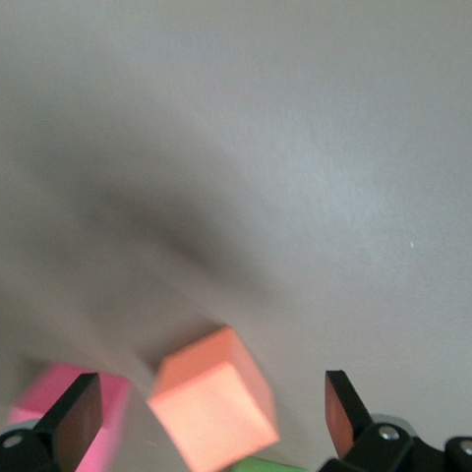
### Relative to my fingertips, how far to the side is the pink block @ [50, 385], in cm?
Roughly 12.2 cm to the left.

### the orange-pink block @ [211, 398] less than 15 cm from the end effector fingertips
yes

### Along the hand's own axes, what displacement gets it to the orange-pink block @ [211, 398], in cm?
You'd move 0.5 cm to the left, 4.5 cm down and 6.1 cm forward.

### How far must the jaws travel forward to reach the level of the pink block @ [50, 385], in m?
Roughly 0.098 m ahead of the tips.

